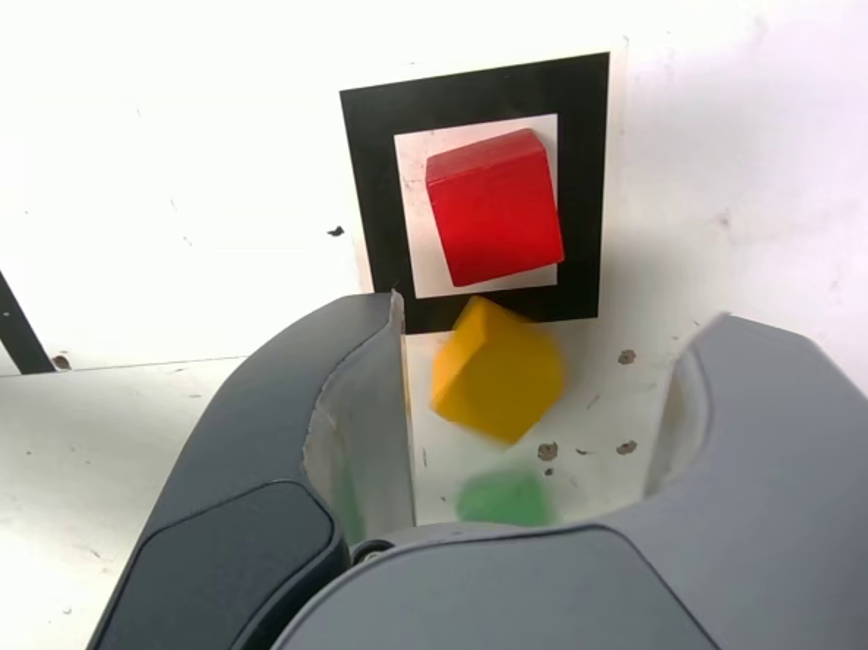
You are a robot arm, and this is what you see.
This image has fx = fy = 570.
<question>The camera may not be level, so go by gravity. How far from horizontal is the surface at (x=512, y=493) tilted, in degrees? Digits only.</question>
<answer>0</answer>
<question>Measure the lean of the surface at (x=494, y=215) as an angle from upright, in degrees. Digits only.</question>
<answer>88</answer>
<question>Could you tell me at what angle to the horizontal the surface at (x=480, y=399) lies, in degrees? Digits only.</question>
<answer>3</answer>
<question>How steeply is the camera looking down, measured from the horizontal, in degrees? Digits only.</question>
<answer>61</answer>
